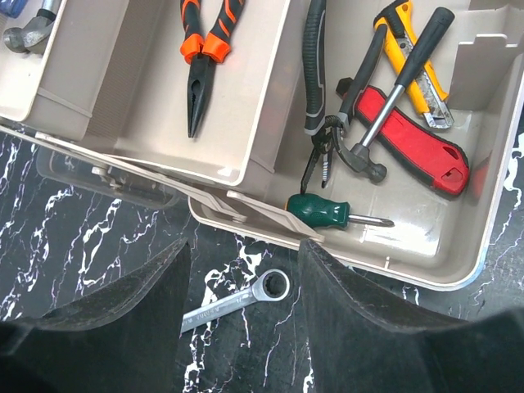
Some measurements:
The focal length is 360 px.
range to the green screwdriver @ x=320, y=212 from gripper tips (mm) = 192
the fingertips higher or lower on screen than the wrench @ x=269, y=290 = higher
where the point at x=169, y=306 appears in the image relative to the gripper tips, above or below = below
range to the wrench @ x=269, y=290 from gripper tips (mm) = 230
